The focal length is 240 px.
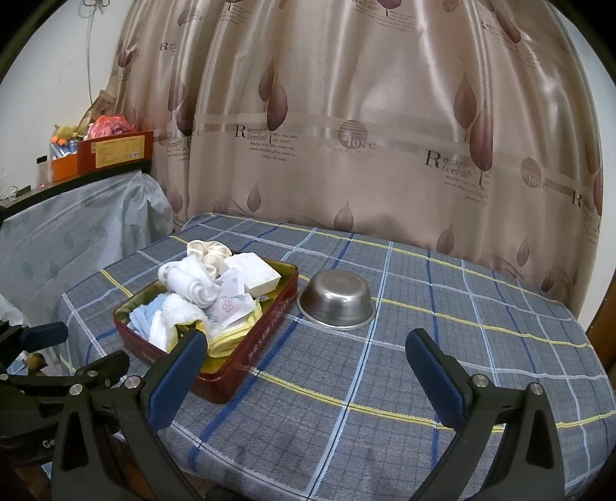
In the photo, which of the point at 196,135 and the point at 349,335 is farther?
the point at 196,135

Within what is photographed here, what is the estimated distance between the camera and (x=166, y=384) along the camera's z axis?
64 millimetres

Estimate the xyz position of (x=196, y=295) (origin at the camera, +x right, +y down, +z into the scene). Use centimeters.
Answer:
(-12.5, 3.8, 24.8)

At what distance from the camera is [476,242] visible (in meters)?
0.513

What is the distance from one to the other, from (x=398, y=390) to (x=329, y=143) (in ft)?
1.788

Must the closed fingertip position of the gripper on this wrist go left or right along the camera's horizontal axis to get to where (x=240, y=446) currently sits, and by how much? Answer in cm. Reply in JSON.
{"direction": "left", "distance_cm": 6.1}

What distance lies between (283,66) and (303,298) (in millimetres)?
597

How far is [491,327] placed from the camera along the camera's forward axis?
32.9cm

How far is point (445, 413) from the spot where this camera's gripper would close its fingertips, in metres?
0.085

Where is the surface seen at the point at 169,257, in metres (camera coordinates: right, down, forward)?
(-0.301, -0.011, 0.460)

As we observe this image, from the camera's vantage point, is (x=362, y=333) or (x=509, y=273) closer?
(x=362, y=333)

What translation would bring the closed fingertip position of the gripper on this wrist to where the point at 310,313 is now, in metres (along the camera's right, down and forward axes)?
(0.005, 0.039, 0.216)

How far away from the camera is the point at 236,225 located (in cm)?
65.6

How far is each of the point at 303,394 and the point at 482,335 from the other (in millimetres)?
322

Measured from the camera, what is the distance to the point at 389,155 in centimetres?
52.0

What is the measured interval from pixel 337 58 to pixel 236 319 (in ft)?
2.085

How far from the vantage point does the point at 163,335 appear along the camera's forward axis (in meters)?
0.226

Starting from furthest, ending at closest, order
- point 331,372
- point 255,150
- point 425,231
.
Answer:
point 255,150
point 425,231
point 331,372

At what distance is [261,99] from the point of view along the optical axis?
0.567 meters

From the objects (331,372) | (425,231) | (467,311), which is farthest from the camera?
(425,231)

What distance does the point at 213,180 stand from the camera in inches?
27.60

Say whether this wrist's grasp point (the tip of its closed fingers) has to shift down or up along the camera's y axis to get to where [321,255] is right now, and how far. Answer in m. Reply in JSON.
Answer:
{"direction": "up", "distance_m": 0.051}

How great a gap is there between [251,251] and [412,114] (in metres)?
0.505

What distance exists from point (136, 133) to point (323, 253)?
893mm

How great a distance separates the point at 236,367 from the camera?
21.1cm

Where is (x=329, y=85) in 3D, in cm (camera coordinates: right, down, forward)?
(5.8, -44.4, 47.4)

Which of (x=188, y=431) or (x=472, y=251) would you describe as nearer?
(x=188, y=431)
